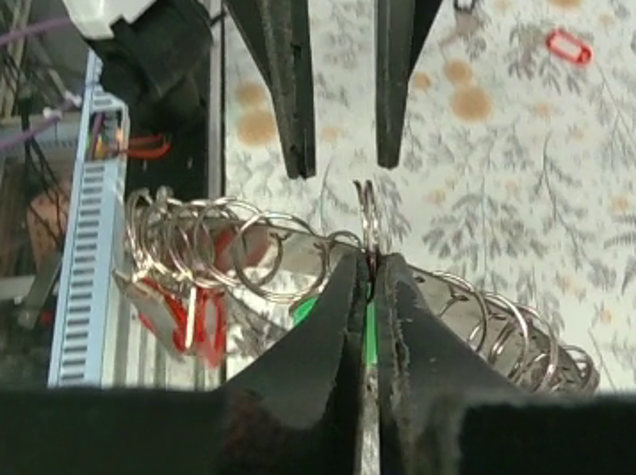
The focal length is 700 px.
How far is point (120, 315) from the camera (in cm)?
55.2
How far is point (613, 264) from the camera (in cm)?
58.4
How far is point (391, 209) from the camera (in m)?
0.61
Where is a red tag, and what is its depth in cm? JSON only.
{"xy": [563, 45], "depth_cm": 70.4}
